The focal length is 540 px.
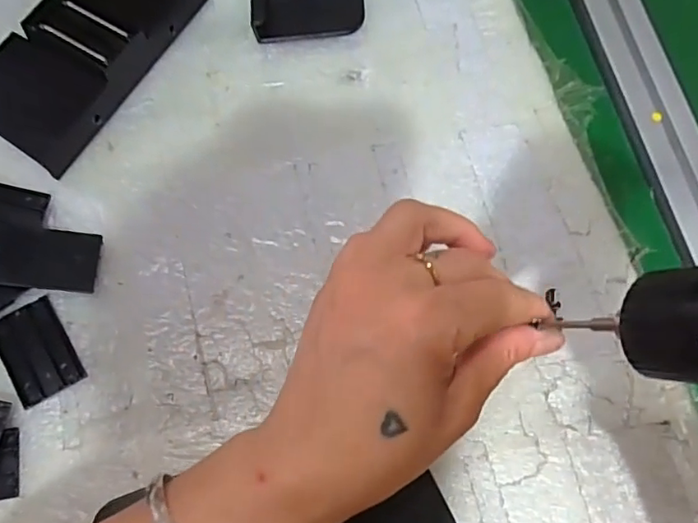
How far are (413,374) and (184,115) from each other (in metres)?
0.261

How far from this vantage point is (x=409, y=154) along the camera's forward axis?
353 mm

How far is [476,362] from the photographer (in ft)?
0.647

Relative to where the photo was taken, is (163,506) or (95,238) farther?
(95,238)

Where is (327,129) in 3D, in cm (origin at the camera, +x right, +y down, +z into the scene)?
(-1.4, -8.1, 35.9)

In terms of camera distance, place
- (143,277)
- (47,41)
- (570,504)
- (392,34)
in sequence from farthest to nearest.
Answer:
1. (392,34)
2. (47,41)
3. (143,277)
4. (570,504)

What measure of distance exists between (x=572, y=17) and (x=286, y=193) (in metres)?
0.244

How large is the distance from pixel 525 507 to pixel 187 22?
1.186 ft

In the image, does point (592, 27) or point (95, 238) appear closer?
point (95, 238)

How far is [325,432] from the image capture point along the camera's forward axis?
17.4cm

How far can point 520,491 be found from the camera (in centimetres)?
27.5

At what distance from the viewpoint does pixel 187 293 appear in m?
0.310

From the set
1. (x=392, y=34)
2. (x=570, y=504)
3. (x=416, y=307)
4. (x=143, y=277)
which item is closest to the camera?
(x=416, y=307)

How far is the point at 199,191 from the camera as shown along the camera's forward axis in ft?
1.106

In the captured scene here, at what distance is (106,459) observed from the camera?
10.67 inches

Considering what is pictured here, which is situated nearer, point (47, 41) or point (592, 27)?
point (47, 41)

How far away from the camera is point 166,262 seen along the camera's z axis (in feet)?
1.041

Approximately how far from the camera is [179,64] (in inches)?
14.66

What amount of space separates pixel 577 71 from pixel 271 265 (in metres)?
0.250

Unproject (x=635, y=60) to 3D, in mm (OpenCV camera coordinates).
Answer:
(195, -134, 400)

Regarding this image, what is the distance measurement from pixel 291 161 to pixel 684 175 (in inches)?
9.91

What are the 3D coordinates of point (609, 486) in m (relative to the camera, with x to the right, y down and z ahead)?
(0.138, 0.120, 0.279)

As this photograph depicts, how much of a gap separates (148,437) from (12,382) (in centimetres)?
8.0
